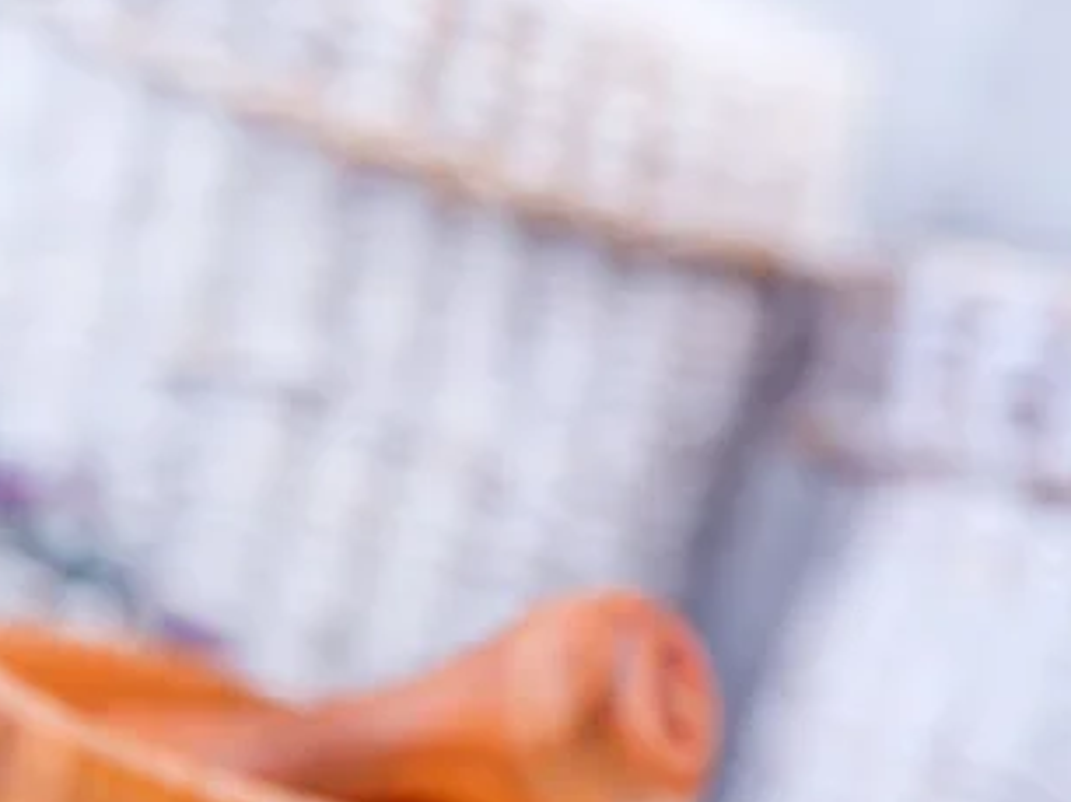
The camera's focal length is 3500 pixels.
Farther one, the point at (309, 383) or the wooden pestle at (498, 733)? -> the point at (309, 383)
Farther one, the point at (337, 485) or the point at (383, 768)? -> the point at (337, 485)
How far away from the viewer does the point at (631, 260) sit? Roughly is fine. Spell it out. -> fifty-six centimetres
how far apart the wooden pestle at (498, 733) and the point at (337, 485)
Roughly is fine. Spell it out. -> fourteen centimetres
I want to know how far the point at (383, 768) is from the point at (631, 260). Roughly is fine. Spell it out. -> fifteen centimetres
